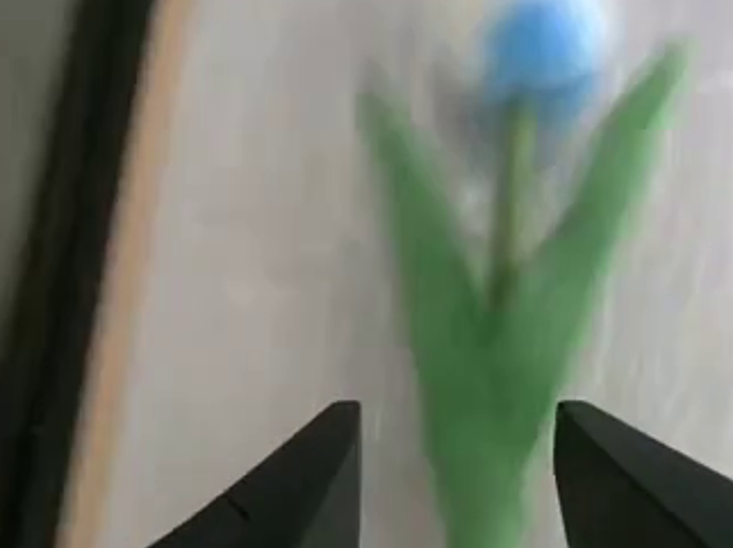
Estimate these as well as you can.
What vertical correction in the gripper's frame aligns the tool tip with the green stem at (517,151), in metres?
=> The gripper should go 0.034 metres up.
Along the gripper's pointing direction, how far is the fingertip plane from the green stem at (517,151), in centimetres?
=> The green stem at (517,151): 5.6 centimetres.
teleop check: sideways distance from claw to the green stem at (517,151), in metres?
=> 0.012 metres right, approximately.
